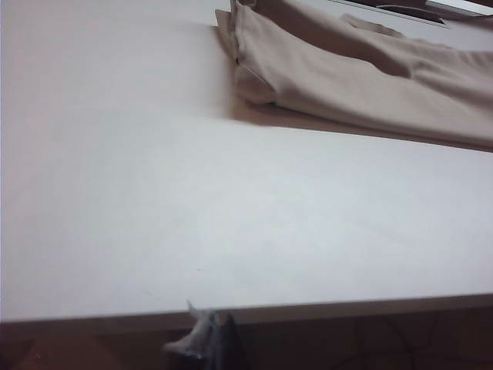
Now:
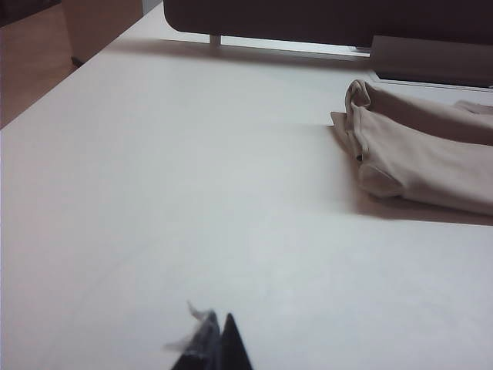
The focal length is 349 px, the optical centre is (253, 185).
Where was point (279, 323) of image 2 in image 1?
[135, 225]
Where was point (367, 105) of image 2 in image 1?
[252, 5]
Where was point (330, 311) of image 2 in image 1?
[191, 211]
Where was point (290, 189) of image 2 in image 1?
[162, 91]
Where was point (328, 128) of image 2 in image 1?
[212, 28]
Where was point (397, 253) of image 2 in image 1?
[264, 157]
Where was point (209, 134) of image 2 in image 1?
[66, 21]
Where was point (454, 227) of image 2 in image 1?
[320, 134]
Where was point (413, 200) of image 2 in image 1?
[286, 107]
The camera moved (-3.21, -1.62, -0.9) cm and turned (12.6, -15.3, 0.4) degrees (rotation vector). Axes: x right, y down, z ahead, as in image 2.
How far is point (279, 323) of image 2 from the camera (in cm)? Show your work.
Match in image 1: (135, 225)
Lens distortion: small
Corrected for the turn = (135, 225) rotated by (-12.6, 15.3, -0.4) degrees = (230, 303)
Parallax in x = 230 - 279 = -49 px
Pixels from centre = 230 - 253 = -23 px
Depth = (focal length * move right - pixels from centre * move ahead) / parallax = (349 * (-3.21) - (-23) * (-0.9)) / (-49) = (-1120.29 - 20.7) / (-49) = -1140.99 / (-49) = 23.3 cm
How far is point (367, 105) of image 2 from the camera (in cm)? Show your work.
Match in image 1: (252, 5)
Lens distortion: small
Corrected for the turn = (252, 5) rotated by (-12.6, 15.3, -0.4) degrees = (343, 89)
Parallax in x = 343 - 367 = -24 px
Pixels from centre = 343 - 253 = 90 px
Depth = (focal length * move right - pixels from centre * move ahead) / parallax = (349 * (-3.21) - 90 * (-0.9)) / (-24) = (-1120.29 - (-81)) / (-24) = -1039.29 / (-24) = 43.3 cm
